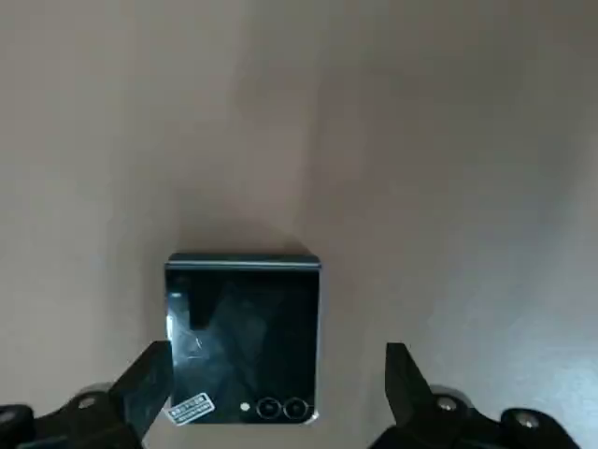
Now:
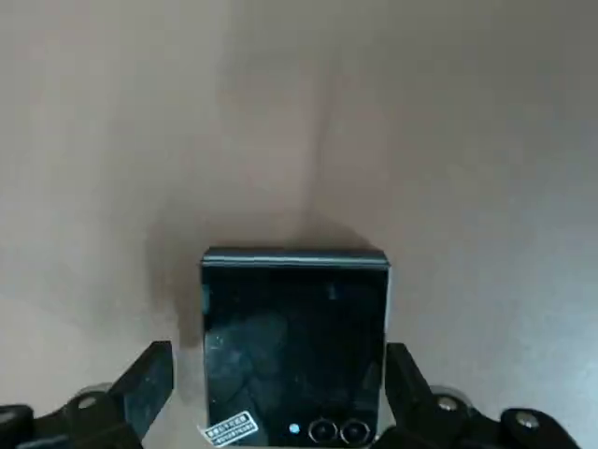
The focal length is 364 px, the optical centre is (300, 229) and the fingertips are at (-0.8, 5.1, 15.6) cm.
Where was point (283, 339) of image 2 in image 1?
[236, 332]
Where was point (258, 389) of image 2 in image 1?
[214, 374]
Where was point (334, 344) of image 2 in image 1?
[277, 335]
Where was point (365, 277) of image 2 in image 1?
[300, 278]
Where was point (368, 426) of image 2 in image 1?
[307, 403]
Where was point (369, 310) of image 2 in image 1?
[304, 306]
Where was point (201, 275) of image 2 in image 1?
[165, 277]
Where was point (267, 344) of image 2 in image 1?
[223, 336]
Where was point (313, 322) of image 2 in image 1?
[259, 317]
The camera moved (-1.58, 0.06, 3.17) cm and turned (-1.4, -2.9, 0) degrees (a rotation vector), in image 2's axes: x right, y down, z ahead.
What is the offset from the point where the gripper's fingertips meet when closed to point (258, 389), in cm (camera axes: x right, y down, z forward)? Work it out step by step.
In image 1: (214, 374)
Lens distortion: small
Corrected for the turn = (214, 374) rotated by (1.4, 2.9, 0) degrees = (234, 362)
Parallax in y = 362 − 389 = -27 px
Pixels from centre = 362 − 229 = 133 px
Depth = (focal length × move down − pixels from centre × move ahead) ÷ parallax = (364 × 0.06 − 133 × 3.17) ÷ (-27) = (21.84 − 421.61) ÷ (-27) = -399.77 ÷ (-27) = 14.8 cm
Right of the camera = (x − centre x) × depth ÷ focal length = (258 − 300) × 14.8 ÷ 364 = -1.7 cm
Down from the camera = (y − centre y) × depth ÷ focal length = (389 − 229) × 14.8 ÷ 364 = 6.5 cm
From the fingertips = (right, down, depth) − fingertips = (-1.7, 6.5, 14.8) − (-0.8, 5.1, 15.6) = (-0.9, 1.4, -0.8) cm
If I closed now, would that point be between the fingertips? maybe
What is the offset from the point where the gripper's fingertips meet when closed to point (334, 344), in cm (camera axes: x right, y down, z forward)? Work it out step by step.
In image 1: (277, 335)
Lens distortion: small
Corrected for the turn = (277, 335) rotated by (1.4, 2.9, 0) degrees = (296, 325)
Parallax in x = 296 − 334 = -38 px
Pixels from centre = 296 − 300 = -4 px
Depth = (focal length × move right − pixels from centre × move ahead) ÷ parallax = (364 × (-1.58) − (-4) × 3.17) ÷ (-38) = (-575.12 − (-12.68)) ÷ (-38) = -562.44 ÷ (-38) = 14.8 cm
Right of the camera = (x − centre x) × depth ÷ focal length = (334 − 300) × 14.8 ÷ 364 = 1.4 cm
Down from the camera = (y − centre y) × depth ÷ focal length = (344 − 229) × 14.8 ÷ 364 = 4.7 cm
From the fingertips = (right, down, depth) − fingertips = (1.4, 4.7, 14.8) − (-0.8, 5.1, 15.6) = (2.2, -0.4, -0.8) cm
If I closed now, would that point be between the fingertips? maybe
